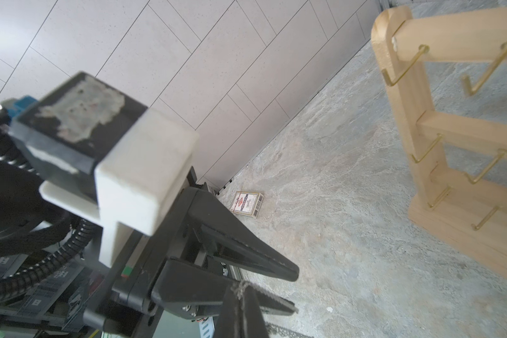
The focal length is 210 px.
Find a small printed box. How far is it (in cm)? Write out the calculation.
Position in the image: (246, 202)
Endpoints: (243, 214), (248, 192)
Size in pixels = √((248 − 243)² + (214 − 192)²) = 23 px
Actual size ≈ 5.8 cm
Depth = focal length × actual size ÷ size in pixels = 210 × 5.8 ÷ 23 = 53.0 cm
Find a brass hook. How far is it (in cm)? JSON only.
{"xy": [424, 48], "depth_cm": 14.2}
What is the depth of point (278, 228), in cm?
48.1
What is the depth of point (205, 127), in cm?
66.7
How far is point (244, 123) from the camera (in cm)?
69.6
